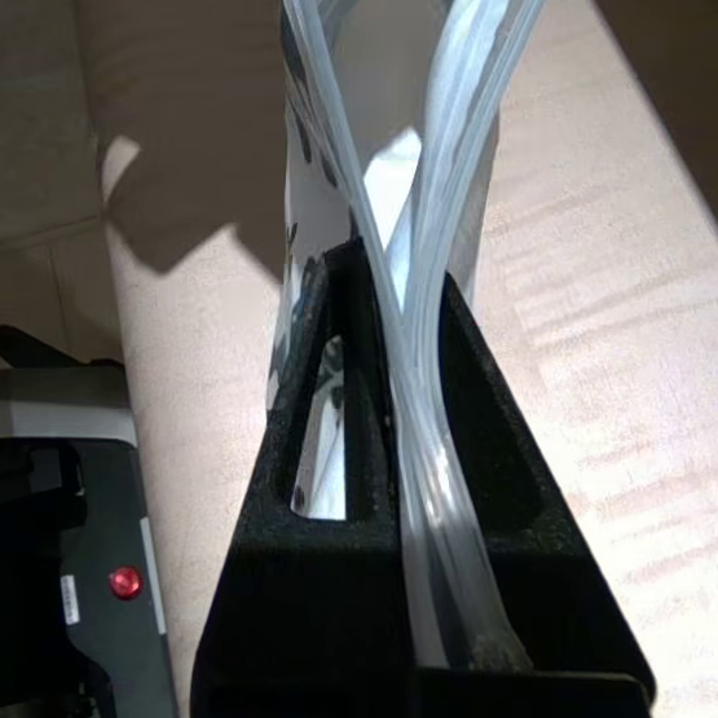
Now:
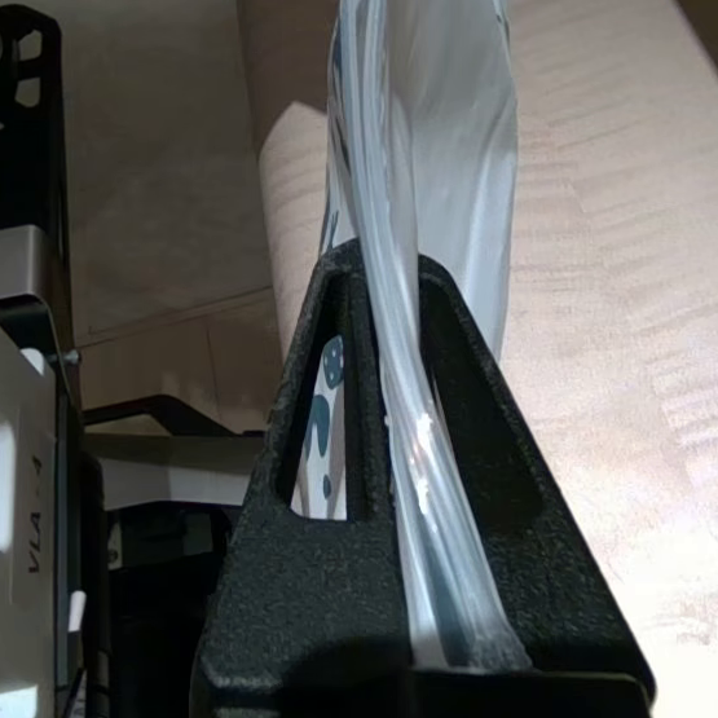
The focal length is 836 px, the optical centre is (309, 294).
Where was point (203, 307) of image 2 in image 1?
[47, 232]
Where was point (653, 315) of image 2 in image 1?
[506, 212]
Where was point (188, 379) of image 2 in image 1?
[31, 307]
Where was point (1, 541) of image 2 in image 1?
out of view
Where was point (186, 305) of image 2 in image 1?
[28, 231]
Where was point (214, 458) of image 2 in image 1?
[61, 390]
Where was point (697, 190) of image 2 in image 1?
[550, 83]
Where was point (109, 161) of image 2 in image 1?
out of view
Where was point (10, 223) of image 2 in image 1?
out of view
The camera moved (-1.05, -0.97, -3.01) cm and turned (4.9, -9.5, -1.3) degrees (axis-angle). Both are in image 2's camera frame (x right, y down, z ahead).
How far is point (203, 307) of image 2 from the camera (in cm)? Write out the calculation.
In image 1: (47, 232)
Lens distortion: small
With the camera's turn undone = (47, 232) rotated by (-4.9, 9.5, 1.3) degrees = (194, 301)
Disparity in x = 194 - 203 = -9 px, too small to triangulate
Estimated depth ~ 126.5 cm
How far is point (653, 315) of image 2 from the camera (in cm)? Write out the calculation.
In image 1: (506, 212)
Lens distortion: small
With the camera's turn undone = (506, 212) rotated by (-4.9, 9.5, 1.3) degrees = (660, 288)
Disparity in y = 288 - 315 = -27 px
Pixels from centre = 288 - 294 = -6 px
Depth = (focal length * move down - pixels from centre * move ahead) / disparity = (836 * (-0.97) - (-6) * (-3.01)) / (-27) = (-810.92 - 18.06) / (-27) = -828.98 / (-27) = 30.7 cm
